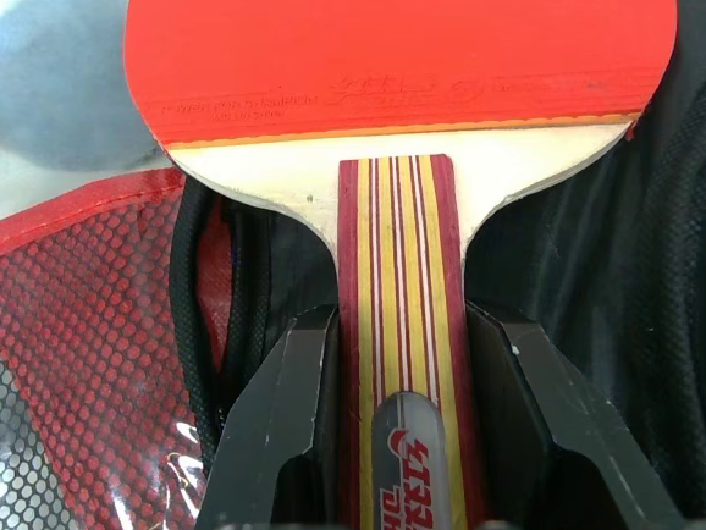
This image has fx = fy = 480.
Depth reading at pixel (258, 230)?
Answer:
127 millimeters.
What is the direct line distance between pixel (299, 197) and pixel (258, 230)?
Answer:
26 millimeters.
distance from camera to pixel (283, 72)?
Answer:
114 millimeters.
Range to pixel (122, 344)?
Answer:
119 millimeters.
Of pixel (50, 261) and pixel (299, 197), which sits deeper in the scene?
Answer:
Pixel (50, 261).
the depth at pixel (568, 20)?
Answer:
112 millimeters.
